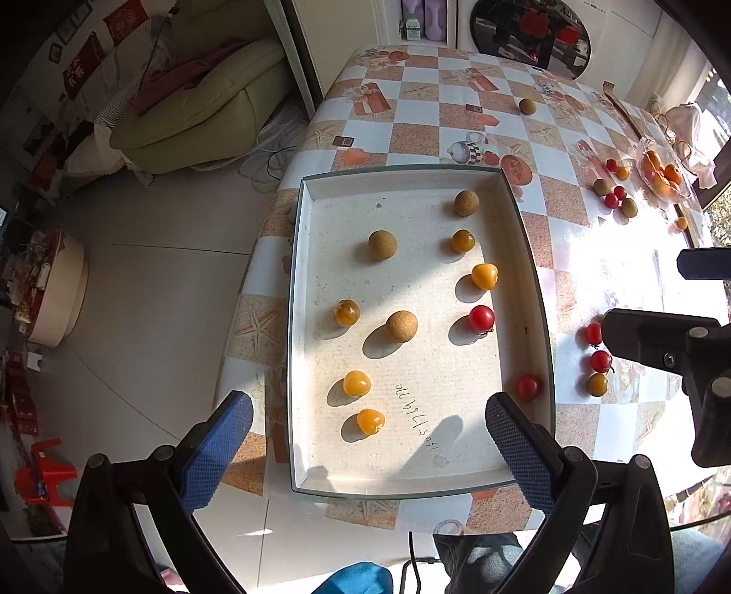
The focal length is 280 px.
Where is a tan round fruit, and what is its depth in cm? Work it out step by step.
Position in the image: (402, 324)
Edges: (391, 314), (413, 336)
Apparent size = √((413 − 391)² + (336 − 314)²) = 31 px
Actual size ≈ 2.4 cm
Depth = focal length × actual size ÷ apparent size = 280 × 2.4 ÷ 31 = 21.7 cm
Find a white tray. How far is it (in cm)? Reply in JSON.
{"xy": [445, 374], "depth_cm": 22.4}
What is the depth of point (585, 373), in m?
0.209
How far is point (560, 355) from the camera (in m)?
0.218
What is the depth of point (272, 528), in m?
0.690
